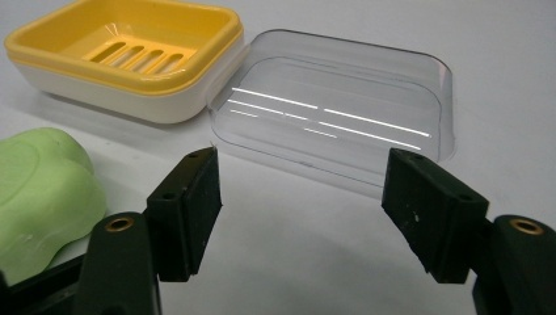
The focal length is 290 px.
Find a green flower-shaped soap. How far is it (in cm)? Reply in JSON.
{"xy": [53, 200], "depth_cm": 10.3}
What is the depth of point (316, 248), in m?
0.122
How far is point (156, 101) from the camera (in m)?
0.147
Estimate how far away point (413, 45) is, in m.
0.229
